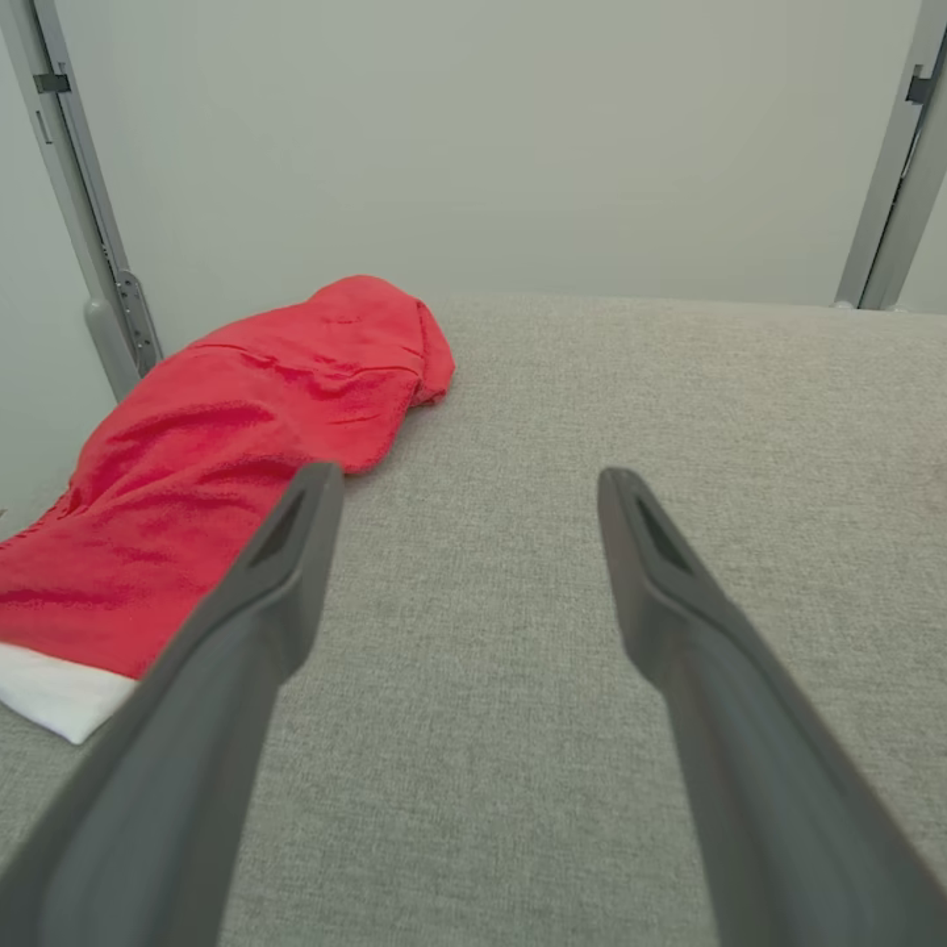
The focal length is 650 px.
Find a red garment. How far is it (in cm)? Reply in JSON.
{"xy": [154, 521], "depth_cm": 23.6}
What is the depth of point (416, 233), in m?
0.829
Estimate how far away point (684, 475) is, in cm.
29.0
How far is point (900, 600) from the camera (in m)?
0.230
